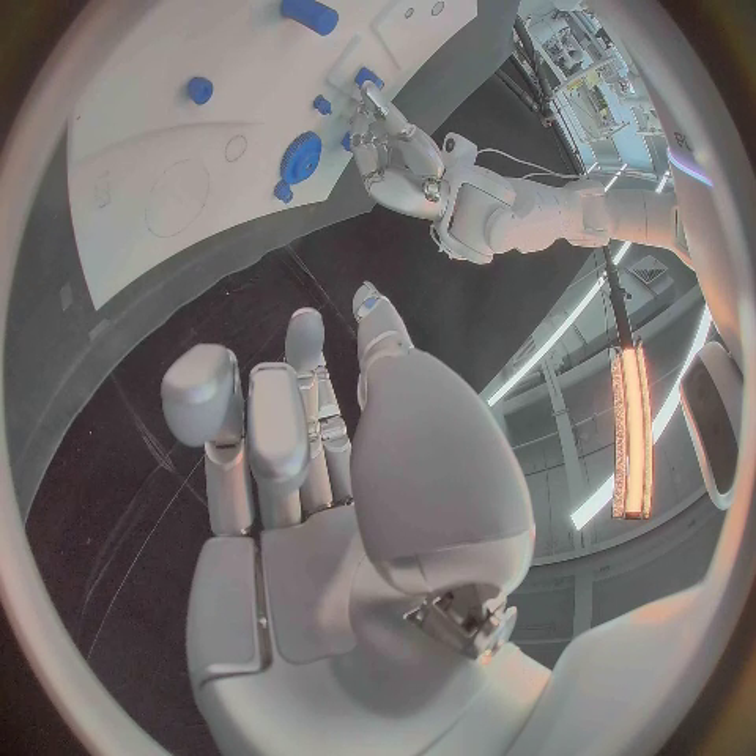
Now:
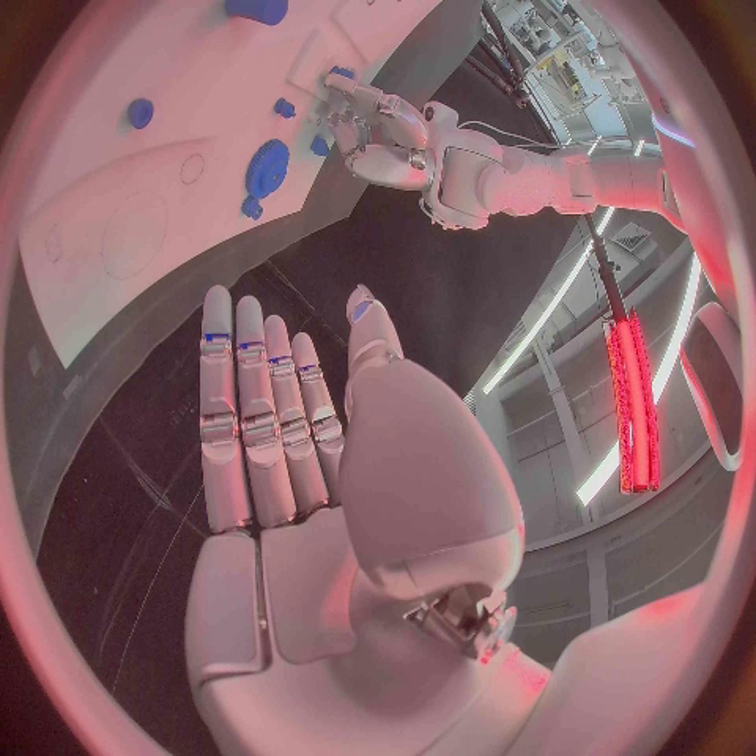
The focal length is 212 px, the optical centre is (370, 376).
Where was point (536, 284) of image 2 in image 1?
[548, 303]
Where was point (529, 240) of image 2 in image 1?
[545, 258]
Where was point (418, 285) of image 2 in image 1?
[431, 288]
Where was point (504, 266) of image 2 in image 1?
[518, 281]
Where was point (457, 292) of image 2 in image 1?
[469, 300]
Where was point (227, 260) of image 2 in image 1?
[255, 237]
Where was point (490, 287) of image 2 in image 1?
[502, 299]
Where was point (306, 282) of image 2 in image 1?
[323, 271]
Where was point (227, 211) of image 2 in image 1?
[261, 192]
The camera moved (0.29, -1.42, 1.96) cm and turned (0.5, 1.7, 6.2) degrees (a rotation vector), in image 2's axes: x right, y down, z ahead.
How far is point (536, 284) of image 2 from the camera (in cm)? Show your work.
Same point in image 1: (548, 303)
Lens distortion: too large to triangulate
Depth ≈ 103.1 cm
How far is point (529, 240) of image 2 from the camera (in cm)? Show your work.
Same point in image 1: (545, 258)
Lens distortion: too large to triangulate
Depth ≈ 91.6 cm
